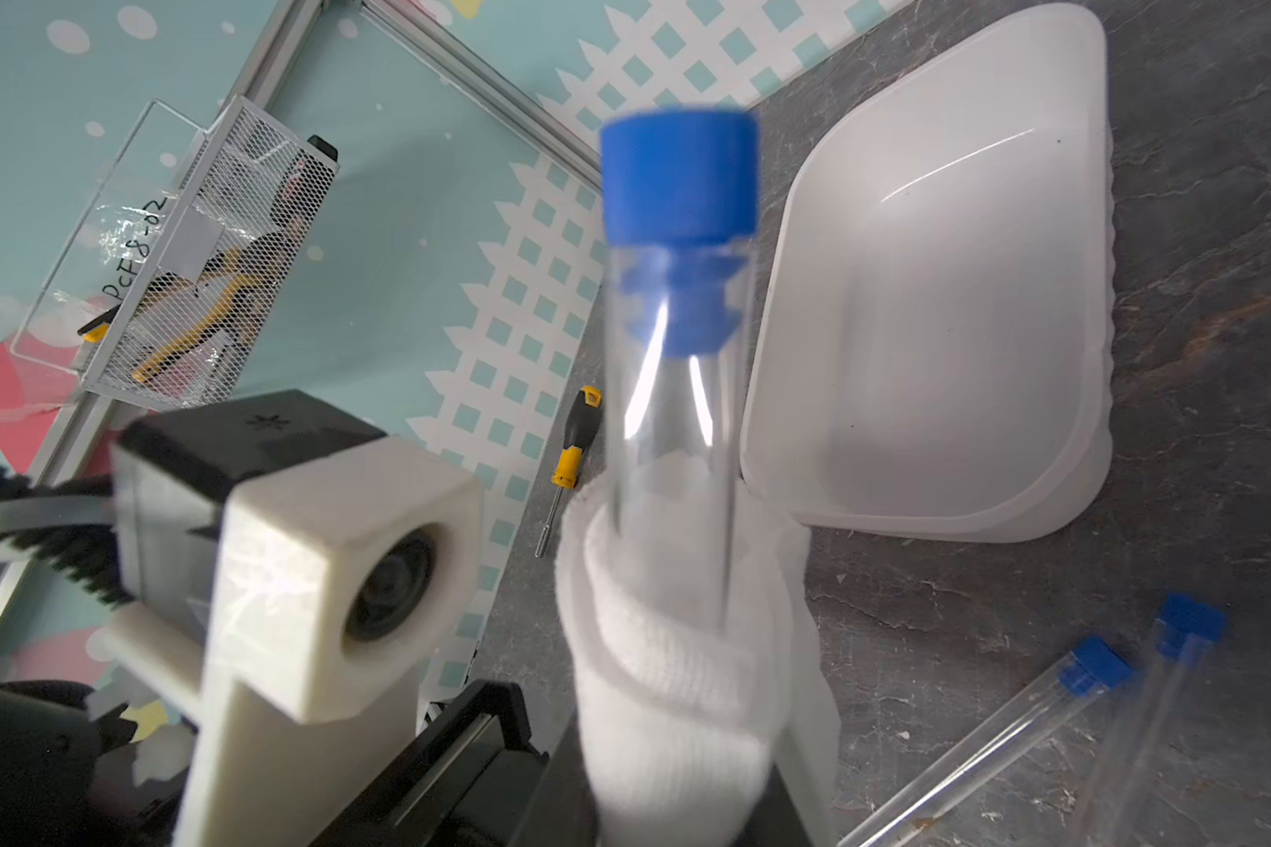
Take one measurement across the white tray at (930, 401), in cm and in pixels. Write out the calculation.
Real size ~ 17.5 cm
Edge pixels: (773, 269), (1111, 274)
Apparent size = sqrt((1111 - 773)**2 + (274 - 269)**2) = 338 px
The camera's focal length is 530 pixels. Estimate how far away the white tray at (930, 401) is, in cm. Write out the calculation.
Depth = focal length * real size / apparent size = 530 * 17.5 / 338 = 27.4 cm
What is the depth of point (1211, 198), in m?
0.23
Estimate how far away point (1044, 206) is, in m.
0.28
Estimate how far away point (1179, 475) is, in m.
0.20
